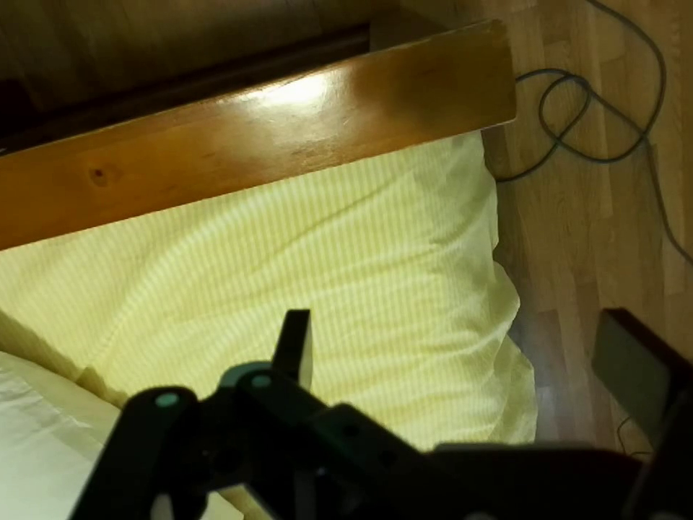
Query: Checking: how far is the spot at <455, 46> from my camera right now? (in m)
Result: 0.342 metres.
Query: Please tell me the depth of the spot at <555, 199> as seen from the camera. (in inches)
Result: 54.2 inches.
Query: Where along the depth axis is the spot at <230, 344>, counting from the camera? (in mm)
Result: 563 millimetres.
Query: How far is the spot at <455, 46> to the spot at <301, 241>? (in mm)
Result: 225 millimetres.
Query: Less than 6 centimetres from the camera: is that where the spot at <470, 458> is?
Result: Nope.
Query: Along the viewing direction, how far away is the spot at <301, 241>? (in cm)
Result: 49.5 centimetres.
